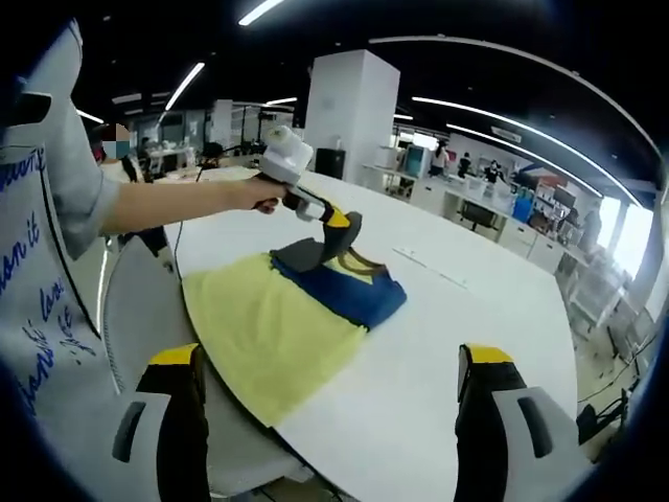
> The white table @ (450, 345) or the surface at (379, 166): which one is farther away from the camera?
the surface at (379, 166)
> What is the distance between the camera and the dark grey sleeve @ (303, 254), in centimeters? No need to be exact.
approximately 57 cm
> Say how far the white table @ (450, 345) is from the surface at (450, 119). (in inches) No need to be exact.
approximately 270 in
